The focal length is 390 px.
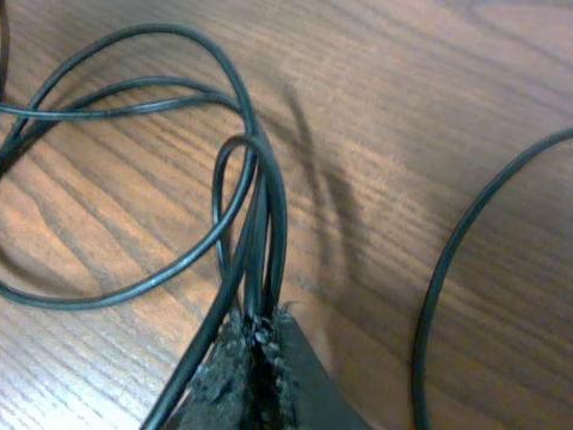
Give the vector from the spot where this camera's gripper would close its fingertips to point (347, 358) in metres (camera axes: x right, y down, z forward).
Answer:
(0.033, 0.022, 0.061)

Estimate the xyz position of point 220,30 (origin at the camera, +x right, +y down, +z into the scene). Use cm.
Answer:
(-3.8, -10.7, 22.0)

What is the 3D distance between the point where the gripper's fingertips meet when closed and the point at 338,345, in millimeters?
71

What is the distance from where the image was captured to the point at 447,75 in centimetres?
21.2

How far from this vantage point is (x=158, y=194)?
17.9cm

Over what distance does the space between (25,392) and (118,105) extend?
0.461ft

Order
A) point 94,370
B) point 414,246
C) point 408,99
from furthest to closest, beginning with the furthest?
point 408,99
point 414,246
point 94,370

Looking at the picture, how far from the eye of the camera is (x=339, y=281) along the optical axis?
0.548ft

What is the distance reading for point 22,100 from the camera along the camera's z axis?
0.197 meters

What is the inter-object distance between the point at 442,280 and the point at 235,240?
3.50 inches

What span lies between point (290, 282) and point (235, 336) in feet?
0.259

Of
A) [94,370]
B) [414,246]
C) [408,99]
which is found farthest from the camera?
[408,99]

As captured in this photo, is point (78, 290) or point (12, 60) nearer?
point (78, 290)

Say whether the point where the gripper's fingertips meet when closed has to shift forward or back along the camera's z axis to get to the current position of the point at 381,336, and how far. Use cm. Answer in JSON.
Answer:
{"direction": "forward", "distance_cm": 6.5}

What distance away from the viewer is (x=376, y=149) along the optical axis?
0.632 feet

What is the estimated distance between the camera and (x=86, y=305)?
0.513ft

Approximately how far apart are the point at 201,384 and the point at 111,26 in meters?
0.225

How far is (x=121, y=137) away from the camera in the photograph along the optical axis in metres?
0.190

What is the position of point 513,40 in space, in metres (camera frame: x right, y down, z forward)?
(0.125, -0.096, 0.223)

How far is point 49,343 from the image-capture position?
0.497ft

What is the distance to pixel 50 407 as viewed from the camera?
0.143 meters

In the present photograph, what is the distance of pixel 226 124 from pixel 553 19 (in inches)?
7.63

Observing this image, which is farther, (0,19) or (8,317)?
(0,19)

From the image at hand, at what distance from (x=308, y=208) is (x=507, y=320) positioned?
9.3 cm

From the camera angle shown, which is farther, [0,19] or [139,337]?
[0,19]

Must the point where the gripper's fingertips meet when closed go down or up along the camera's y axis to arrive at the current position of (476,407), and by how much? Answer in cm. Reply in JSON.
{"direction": "down", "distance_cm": 3.8}

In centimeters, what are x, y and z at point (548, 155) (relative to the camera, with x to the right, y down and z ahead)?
(12.4, -2.8, 19.5)
